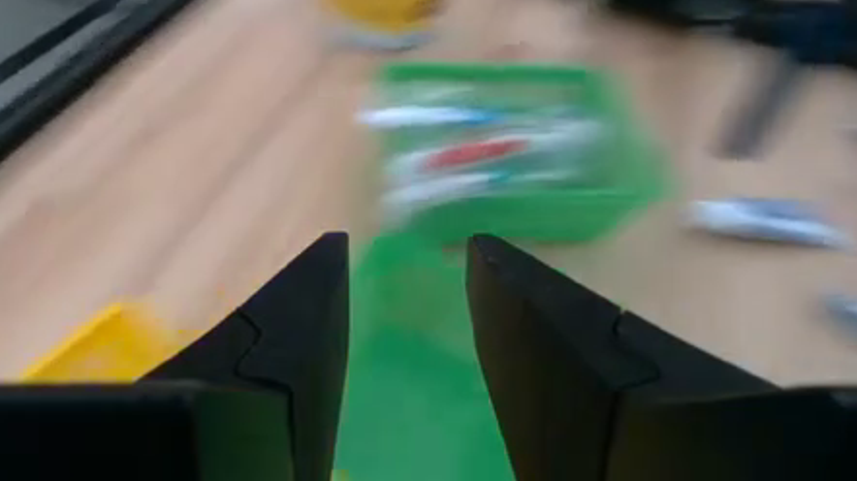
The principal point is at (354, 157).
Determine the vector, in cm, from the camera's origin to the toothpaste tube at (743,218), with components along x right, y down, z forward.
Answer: 24.3, 3.8, 38.8
